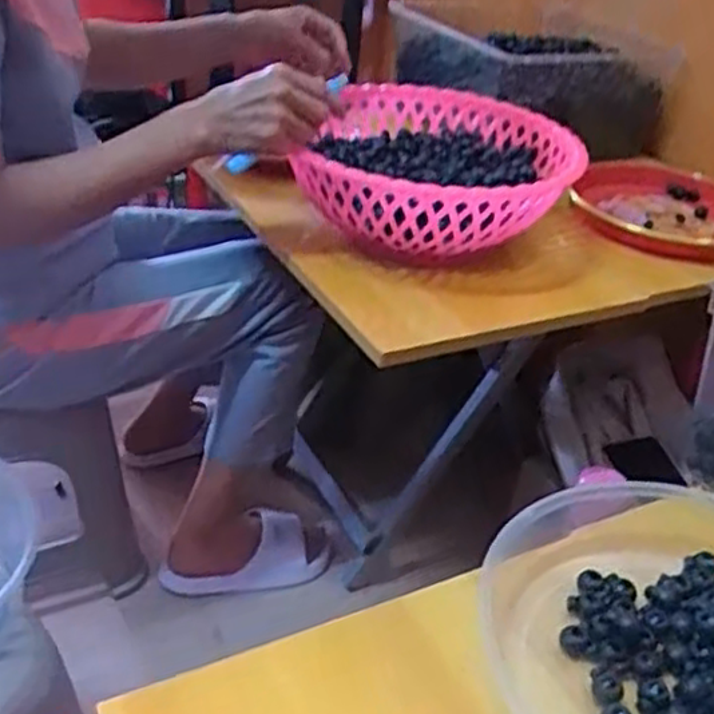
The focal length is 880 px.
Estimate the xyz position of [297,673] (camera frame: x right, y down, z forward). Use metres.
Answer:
(-0.030, 0.157, 0.433)

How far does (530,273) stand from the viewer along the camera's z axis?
883 millimetres

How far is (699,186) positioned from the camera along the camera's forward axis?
108.4cm

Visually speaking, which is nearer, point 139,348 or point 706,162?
point 139,348

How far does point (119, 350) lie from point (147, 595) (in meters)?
0.37

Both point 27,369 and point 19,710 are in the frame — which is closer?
point 19,710

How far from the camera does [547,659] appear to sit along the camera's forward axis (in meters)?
0.46

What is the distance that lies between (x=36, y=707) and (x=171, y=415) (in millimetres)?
691

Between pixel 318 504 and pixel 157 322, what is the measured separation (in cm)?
45.7

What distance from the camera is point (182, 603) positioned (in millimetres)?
1126

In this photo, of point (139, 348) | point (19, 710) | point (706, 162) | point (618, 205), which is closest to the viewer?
point (19, 710)

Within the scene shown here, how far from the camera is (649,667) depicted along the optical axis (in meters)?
0.46

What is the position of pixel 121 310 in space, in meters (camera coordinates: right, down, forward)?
(-0.250, -0.049, 0.926)

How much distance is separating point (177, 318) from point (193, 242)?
0.405 feet

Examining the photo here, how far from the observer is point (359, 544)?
44.81 inches

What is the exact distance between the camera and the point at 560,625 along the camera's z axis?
0.48m

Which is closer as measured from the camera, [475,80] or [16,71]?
[16,71]

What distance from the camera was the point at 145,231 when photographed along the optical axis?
3.402ft

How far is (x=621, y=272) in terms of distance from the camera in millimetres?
894

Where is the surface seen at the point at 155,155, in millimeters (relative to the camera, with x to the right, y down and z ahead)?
(-172, -172, 750)

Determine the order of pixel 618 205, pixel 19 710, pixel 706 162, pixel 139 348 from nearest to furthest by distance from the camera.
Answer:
pixel 19 710 → pixel 139 348 → pixel 618 205 → pixel 706 162

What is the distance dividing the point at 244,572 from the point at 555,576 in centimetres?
70.3

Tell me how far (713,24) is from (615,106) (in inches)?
5.79
